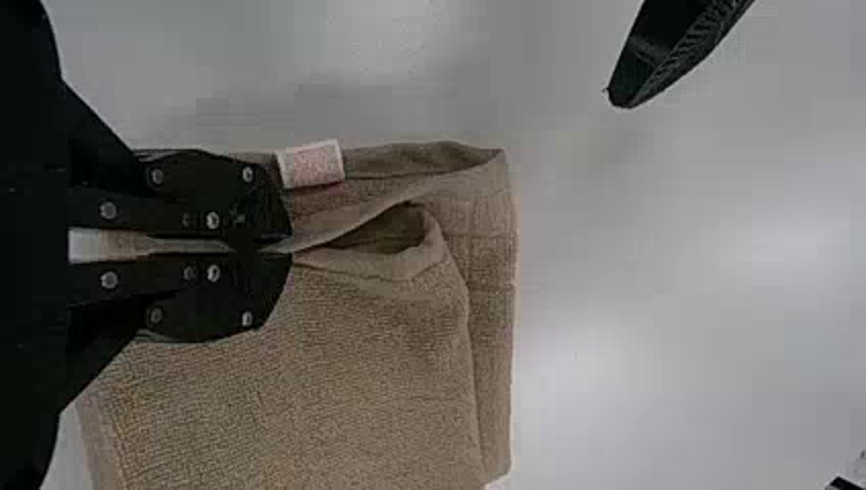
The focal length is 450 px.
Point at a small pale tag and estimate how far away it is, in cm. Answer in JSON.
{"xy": [311, 162], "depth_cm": 21.4}
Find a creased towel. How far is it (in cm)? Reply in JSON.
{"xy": [352, 397], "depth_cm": 24.0}
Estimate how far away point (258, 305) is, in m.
0.168
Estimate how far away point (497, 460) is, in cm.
27.6
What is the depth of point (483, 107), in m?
0.262
